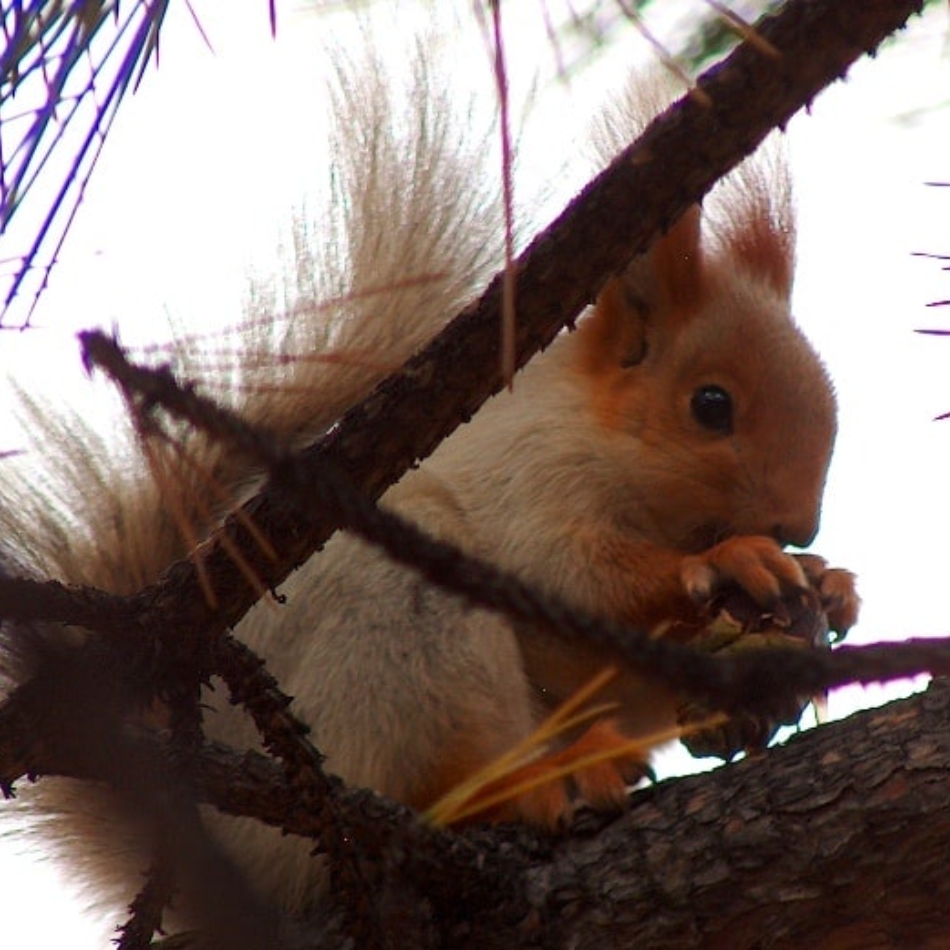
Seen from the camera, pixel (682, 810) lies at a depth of 49.6 centimetres.
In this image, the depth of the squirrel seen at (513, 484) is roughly 61.1 centimetres.
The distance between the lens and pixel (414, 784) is 54.6 centimetres.
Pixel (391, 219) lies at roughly 58.5 centimetres from the camera.
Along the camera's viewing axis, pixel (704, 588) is 55.7 centimetres out.
